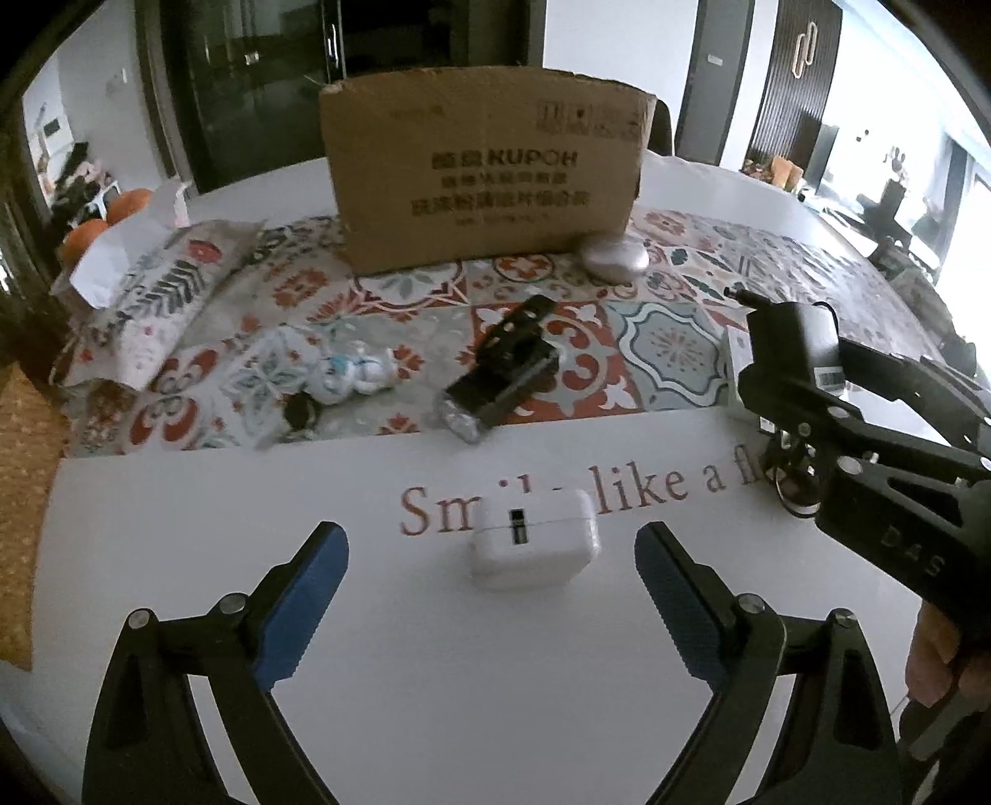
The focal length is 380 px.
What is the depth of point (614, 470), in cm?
18.7
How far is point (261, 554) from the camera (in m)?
0.157
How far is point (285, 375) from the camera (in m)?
0.219
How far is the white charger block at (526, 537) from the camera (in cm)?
13.2
